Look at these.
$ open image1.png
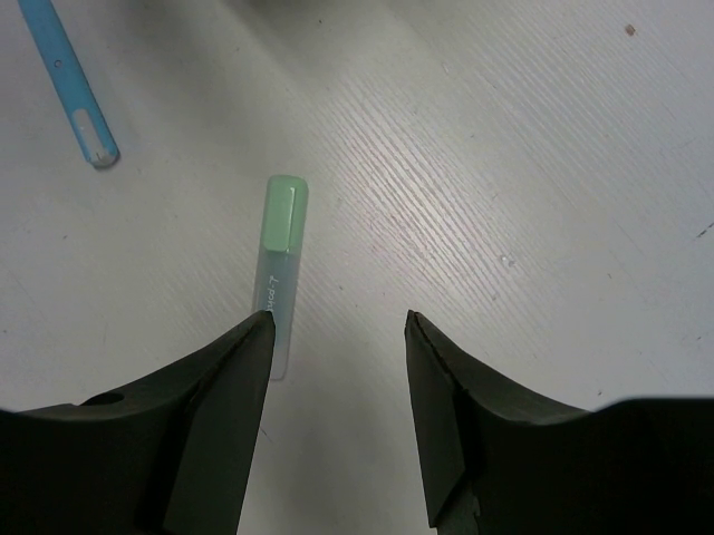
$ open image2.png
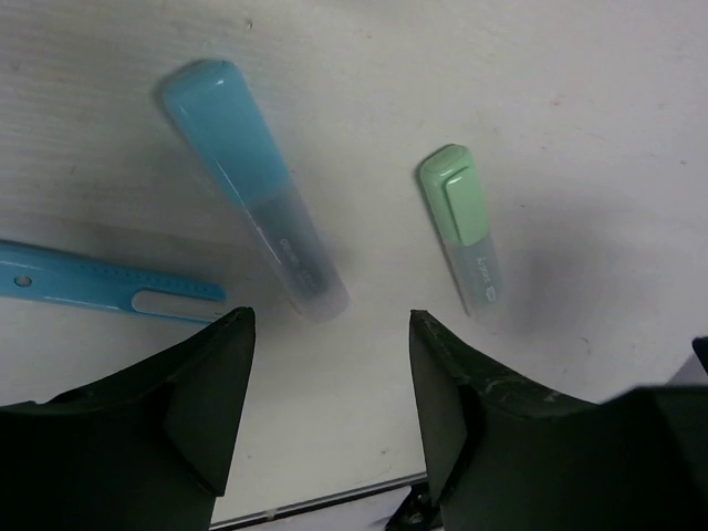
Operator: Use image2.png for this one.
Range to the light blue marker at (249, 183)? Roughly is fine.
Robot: 0.14 m.
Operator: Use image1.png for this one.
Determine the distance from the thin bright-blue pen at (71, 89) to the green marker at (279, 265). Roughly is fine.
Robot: 0.17 m.
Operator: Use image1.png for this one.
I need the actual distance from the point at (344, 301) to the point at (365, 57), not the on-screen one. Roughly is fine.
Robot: 0.15 m.
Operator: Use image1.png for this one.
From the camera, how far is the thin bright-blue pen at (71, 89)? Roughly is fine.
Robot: 0.26 m.
